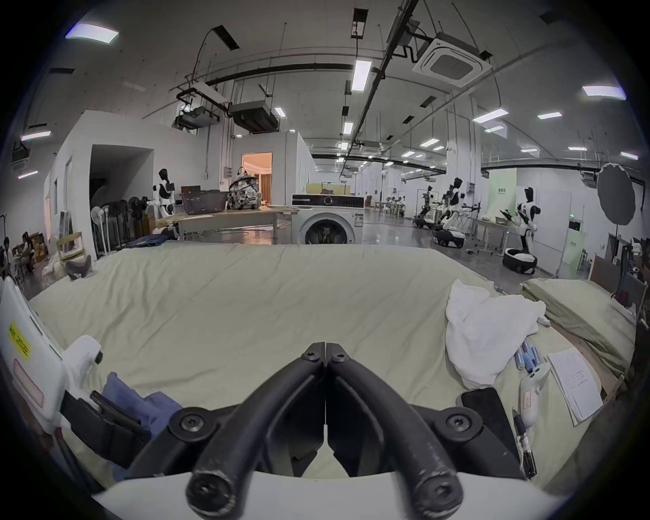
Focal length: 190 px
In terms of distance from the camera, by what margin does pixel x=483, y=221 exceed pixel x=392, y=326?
Approximately 2.91 m.
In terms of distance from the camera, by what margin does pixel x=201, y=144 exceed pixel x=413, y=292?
Approximately 4.25 m.
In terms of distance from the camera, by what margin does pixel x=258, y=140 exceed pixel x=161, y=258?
Approximately 4.85 m.
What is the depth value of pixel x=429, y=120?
Approximately 5.54 m.
